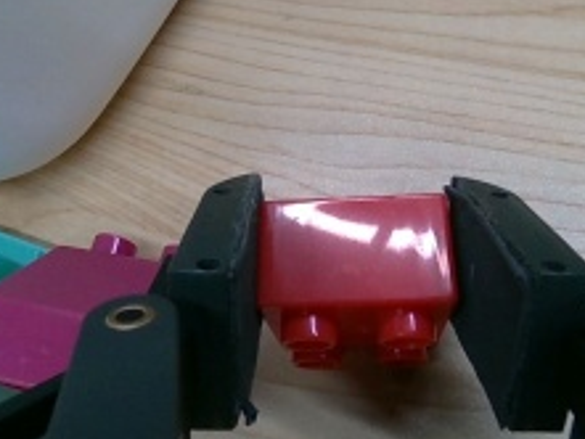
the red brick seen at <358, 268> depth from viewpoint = 93 millimeters.
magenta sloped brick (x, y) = <51, 308>
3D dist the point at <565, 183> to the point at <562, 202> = 5 millimeters.
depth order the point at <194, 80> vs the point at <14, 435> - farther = The point at <194, 80>.
